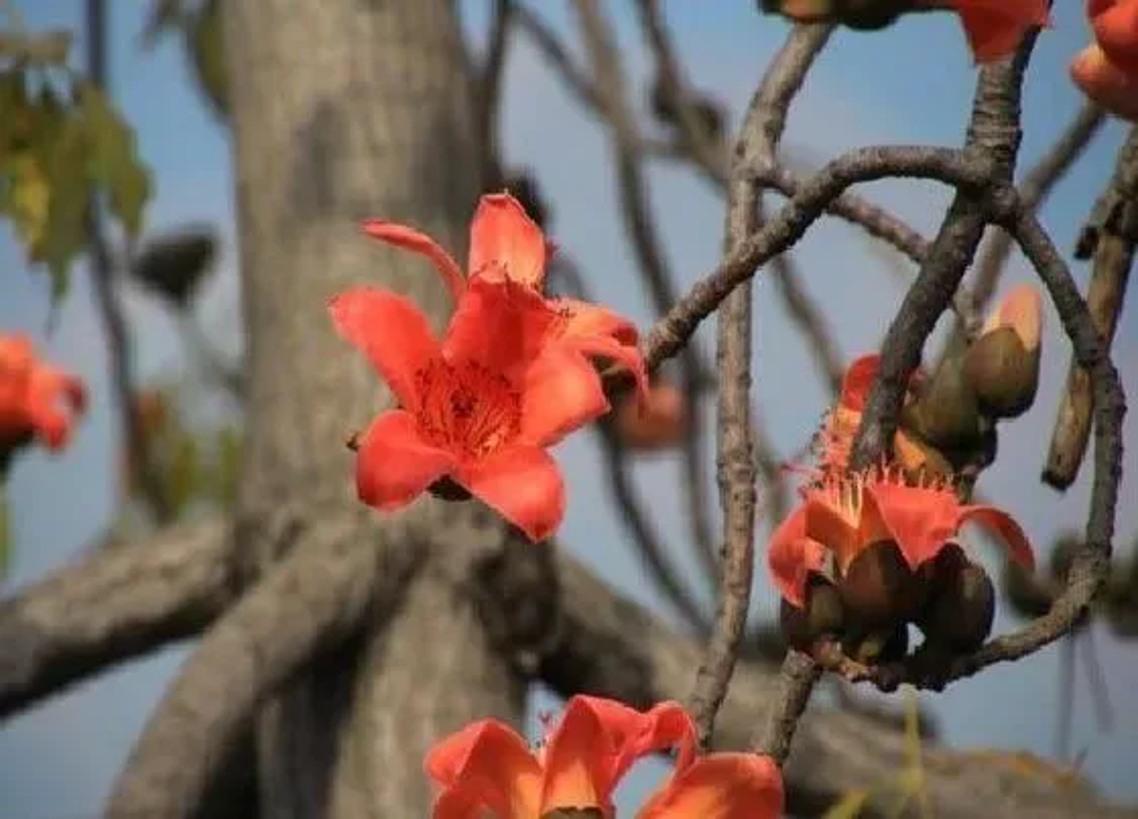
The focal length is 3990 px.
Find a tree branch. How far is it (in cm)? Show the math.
Pixel: (1104, 311)
Edge pixels: (1059, 486), (1136, 129)
Apparent size = √((1136 − 1059)² + (486 − 129)²) = 365 px
True size ≈ 12.6 cm
Distance = focal length × true size ÷ apparent size = 3990 × 12.6 ÷ 365 = 137.7 cm
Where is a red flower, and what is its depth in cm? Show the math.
Pixel: (521, 269)
Edge pixels: (368, 220), (643, 360)
Apparent size = √((643 − 368)² + (360 − 220)²) = 309 px
True size ≈ 9.8 cm
Distance = focal length × true size ÷ apparent size = 3990 × 9.8 ÷ 309 = 126.5 cm
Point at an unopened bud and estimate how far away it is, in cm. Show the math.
Pixel: (1006, 356)
Edge pixels: (994, 417), (1023, 287)
Apparent size = √((1023 − 994)² + (417 − 287)²) = 133 px
True size ≈ 4.5 cm
Distance = focal length × true size ÷ apparent size = 3990 × 4.5 ÷ 133 = 135.0 cm
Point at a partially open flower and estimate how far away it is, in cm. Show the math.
Pixel: (874, 523)
Edge pixels: (771, 539), (1008, 515)
Apparent size = √((1008 − 771)² + (539 − 515)²) = 238 px
True size ≈ 7.4 cm
Distance = focal length × true size ÷ apparent size = 3990 × 7.4 ÷ 238 = 124.1 cm
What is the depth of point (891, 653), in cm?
122.8
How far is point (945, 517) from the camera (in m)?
1.22
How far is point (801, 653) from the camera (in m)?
1.22
